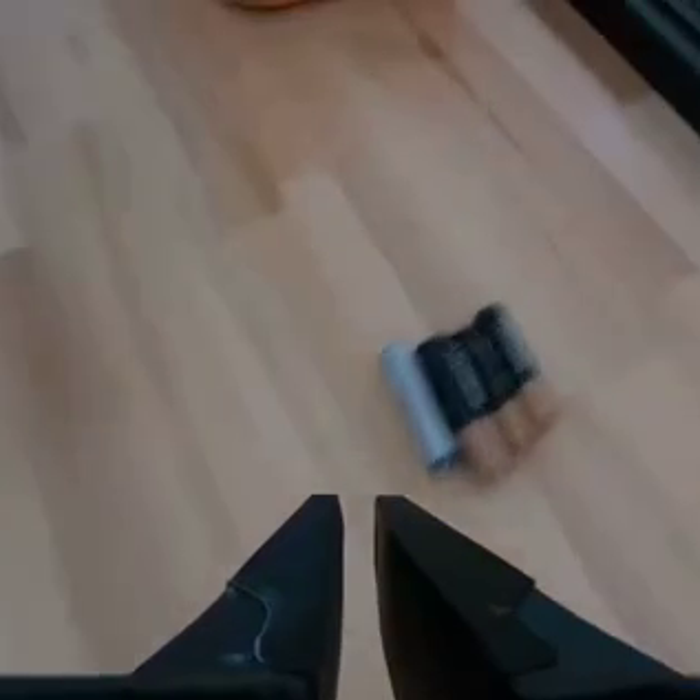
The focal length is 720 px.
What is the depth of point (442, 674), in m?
0.075
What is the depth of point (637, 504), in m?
0.215
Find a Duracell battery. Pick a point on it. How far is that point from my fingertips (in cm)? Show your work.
Where the fingertips would meet: pixel (352, 525), depth ≈ 10.9 cm
Duracell battery: pixel (444, 356), depth ≈ 22.7 cm
Ahead = object depth - fingertip depth = 22.7 - 10.9 = 11.8 cm
Right of the fingertips ≈ 4.1 cm
Down from the fingertips ≈ -3.3 cm
Total distance = √(ahead² + right² + down²) = √(11.8² + 4.1² + (-3.3)²) = 12.9 cm
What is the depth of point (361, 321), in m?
0.248
